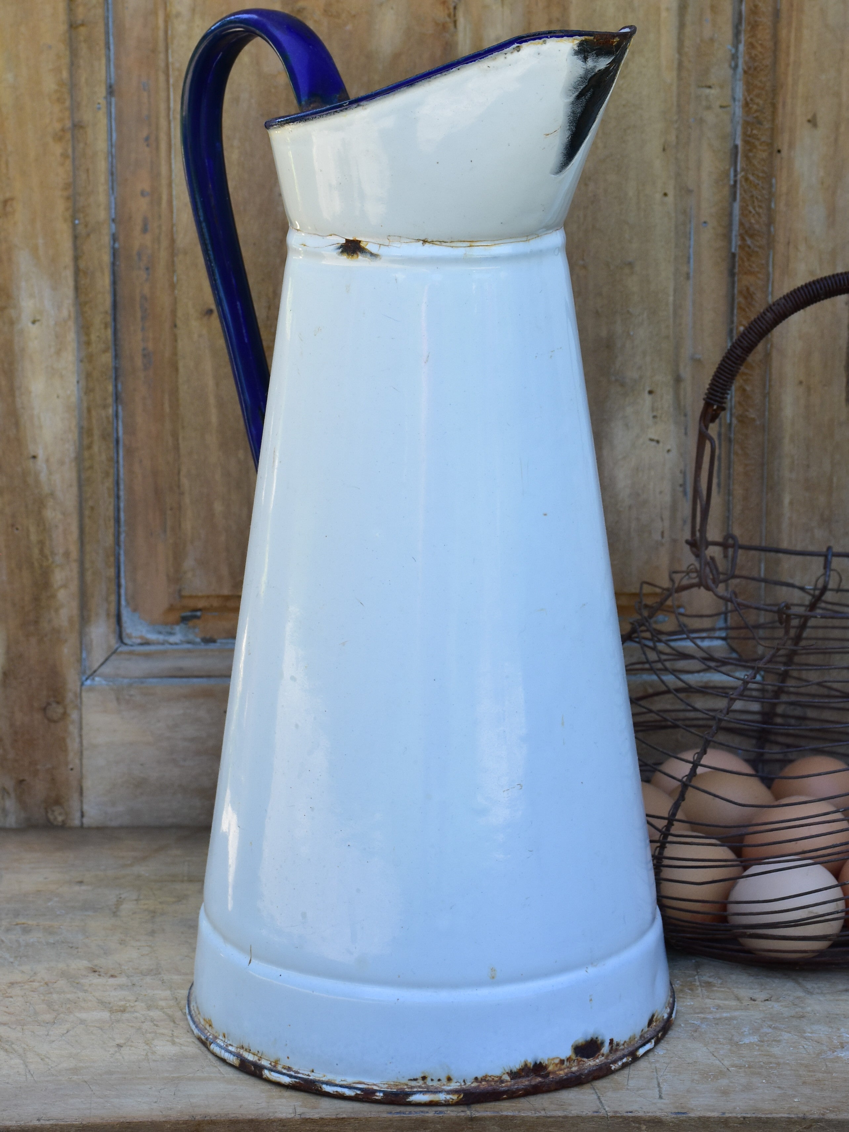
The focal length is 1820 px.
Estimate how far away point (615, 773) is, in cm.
75.9
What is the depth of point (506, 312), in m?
0.717
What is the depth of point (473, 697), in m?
0.721
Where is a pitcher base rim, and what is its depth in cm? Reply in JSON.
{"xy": [444, 1091], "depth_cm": 73.2}
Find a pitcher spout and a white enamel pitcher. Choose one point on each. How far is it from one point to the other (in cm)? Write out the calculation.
Pitcher spout: pixel (453, 145), depth ≈ 68.7 cm
White enamel pitcher: pixel (420, 605), depth ≈ 71.6 cm
Offset in the image plane ≈ 17.5 cm
Depth offset = 71.6 - 68.7 = 2.9 cm
Distance = √(offset in the image plane² + depth offset²) = √(17.5² + 2.9²) = 17.7 cm
